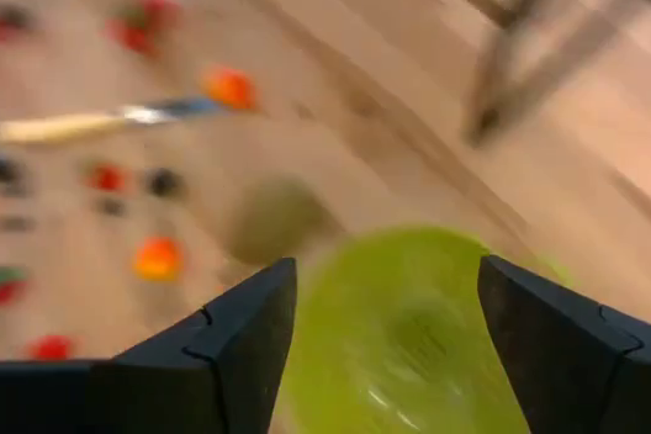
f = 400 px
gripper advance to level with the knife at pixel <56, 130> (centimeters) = 26.3
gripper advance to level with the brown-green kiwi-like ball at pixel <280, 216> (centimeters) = 20.2
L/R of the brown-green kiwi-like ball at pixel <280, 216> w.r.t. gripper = left
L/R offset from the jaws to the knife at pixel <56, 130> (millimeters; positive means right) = -282
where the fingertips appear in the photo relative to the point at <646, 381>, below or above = above
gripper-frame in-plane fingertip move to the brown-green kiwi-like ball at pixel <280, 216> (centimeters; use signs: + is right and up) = (-7.3, -6.1)
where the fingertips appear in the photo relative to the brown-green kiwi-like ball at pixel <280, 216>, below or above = below
